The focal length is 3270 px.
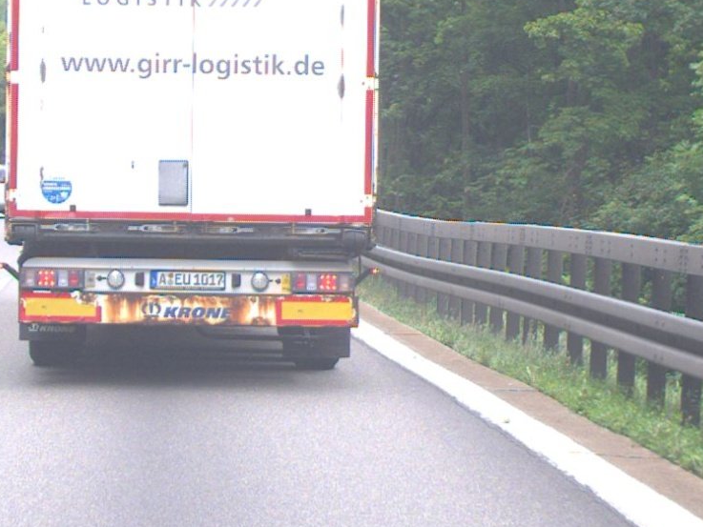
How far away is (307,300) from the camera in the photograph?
22.0 meters

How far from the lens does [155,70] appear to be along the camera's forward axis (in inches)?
851

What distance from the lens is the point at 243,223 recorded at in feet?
71.1

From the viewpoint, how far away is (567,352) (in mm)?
28139

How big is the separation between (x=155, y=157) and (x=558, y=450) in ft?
14.8

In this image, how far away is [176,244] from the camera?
21650mm

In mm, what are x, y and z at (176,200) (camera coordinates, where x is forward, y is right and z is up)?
(21696, -1161, 412)

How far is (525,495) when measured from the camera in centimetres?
1586

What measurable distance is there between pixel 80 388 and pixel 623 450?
5.01 m

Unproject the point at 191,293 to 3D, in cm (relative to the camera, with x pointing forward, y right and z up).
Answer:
(2211, -108, -20)

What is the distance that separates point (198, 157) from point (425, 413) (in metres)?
2.26

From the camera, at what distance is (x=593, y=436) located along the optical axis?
19663mm

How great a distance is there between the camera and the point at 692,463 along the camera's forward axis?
58.9 feet

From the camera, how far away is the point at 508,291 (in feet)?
97.9

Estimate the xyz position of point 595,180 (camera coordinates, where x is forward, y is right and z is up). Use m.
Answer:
(65.67, 4.88, 1.65)

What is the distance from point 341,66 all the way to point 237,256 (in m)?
4.11
